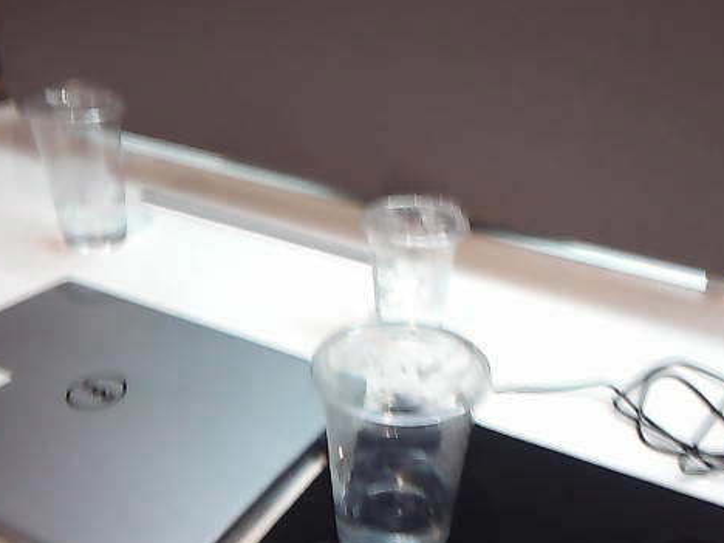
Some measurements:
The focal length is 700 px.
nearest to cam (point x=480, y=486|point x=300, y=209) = point x=480, y=486
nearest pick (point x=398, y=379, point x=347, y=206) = point x=398, y=379
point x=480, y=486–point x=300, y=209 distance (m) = 0.530
